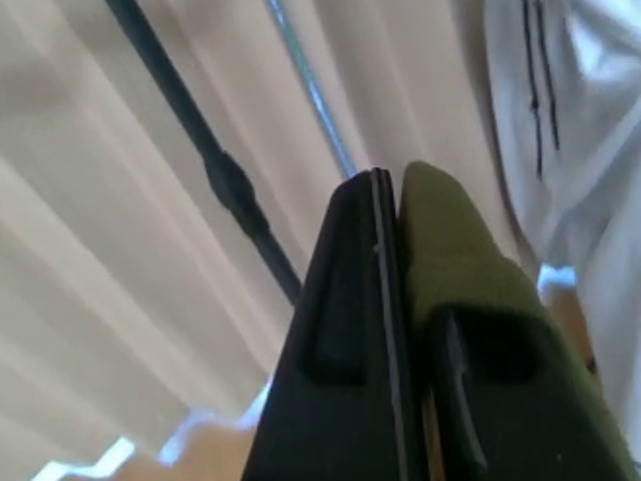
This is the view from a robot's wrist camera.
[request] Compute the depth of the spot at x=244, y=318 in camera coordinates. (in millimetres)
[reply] approximately 1098 millimetres
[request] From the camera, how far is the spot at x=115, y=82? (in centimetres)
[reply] approximately 73.0 centimetres
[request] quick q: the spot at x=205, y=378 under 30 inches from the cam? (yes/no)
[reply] no
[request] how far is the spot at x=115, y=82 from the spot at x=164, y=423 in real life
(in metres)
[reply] approximately 0.808 metres
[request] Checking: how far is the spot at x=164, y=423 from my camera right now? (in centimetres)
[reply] approximately 131.1 centimetres
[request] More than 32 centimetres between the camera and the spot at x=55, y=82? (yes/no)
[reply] yes
